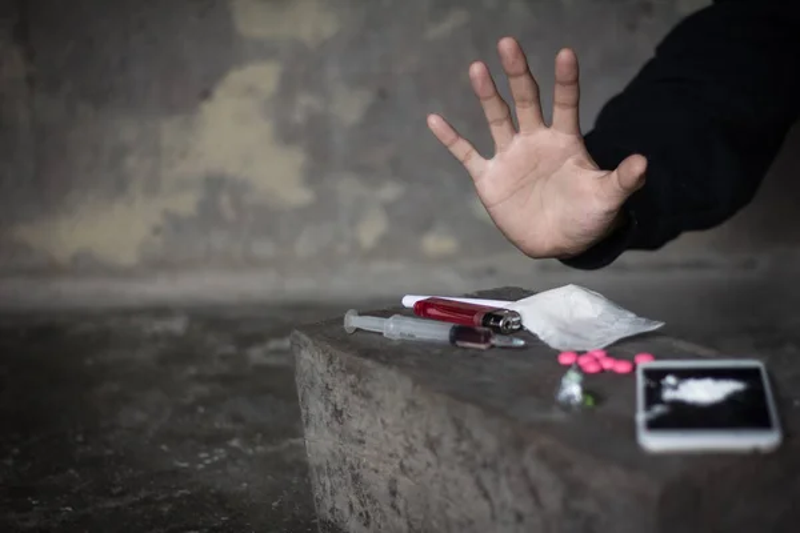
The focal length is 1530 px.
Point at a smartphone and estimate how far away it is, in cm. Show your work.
Position in the image: (706, 407)
Opposite edges: (636, 401), (776, 413)
Size in the image = √((776 − 636)² + (413 − 401)²) = 141 px
Real size ≈ 7.6 cm
Distance = focal length × real size / size in the image = 1530 × 7.6 / 141 = 82.5 cm
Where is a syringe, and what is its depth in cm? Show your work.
Position in the image: (430, 331)
Opposite edges: (344, 320), (524, 344)
Size in the image = √((524 − 344)² + (344 − 320)²) = 182 px
Real size ≈ 11.6 cm
Distance = focal length × real size / size in the image = 1530 × 11.6 / 182 = 97.5 cm
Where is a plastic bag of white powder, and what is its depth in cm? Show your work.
Position in the image: (579, 319)
Opposite edges: (504, 305), (660, 327)
Size in the image = √((660 − 504)² + (327 − 305)²) = 158 px
Real size ≈ 10.1 cm
Distance = focal length × real size / size in the image = 1530 × 10.1 / 158 = 97.8 cm
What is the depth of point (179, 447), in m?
1.334
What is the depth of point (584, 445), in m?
0.813
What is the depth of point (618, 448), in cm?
80.8
